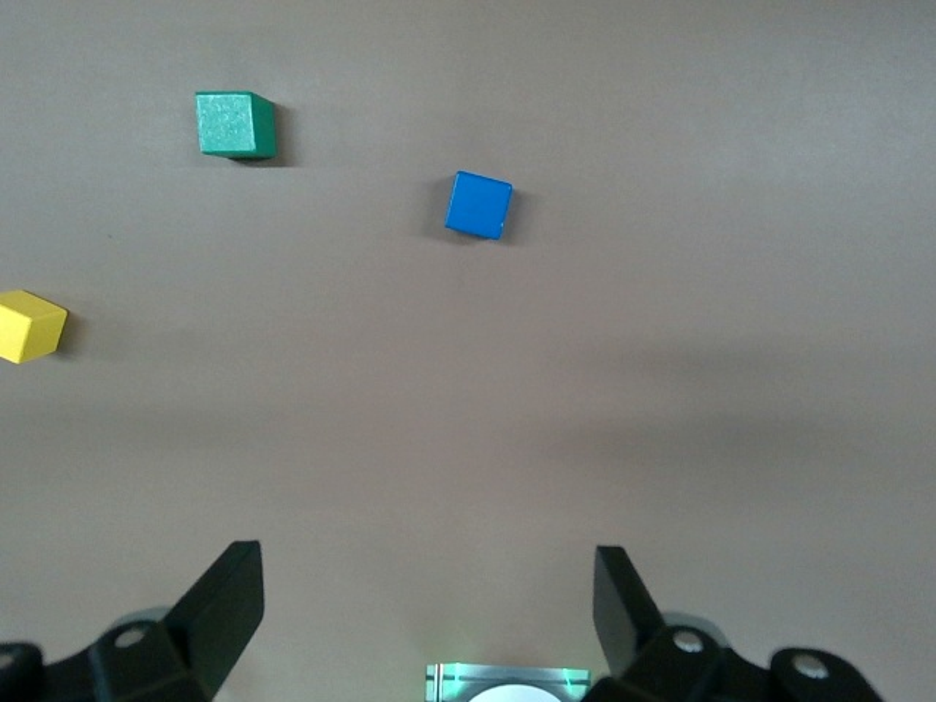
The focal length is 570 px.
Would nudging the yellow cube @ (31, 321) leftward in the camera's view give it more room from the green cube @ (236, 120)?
yes
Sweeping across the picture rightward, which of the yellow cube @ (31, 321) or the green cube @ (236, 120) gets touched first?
the yellow cube
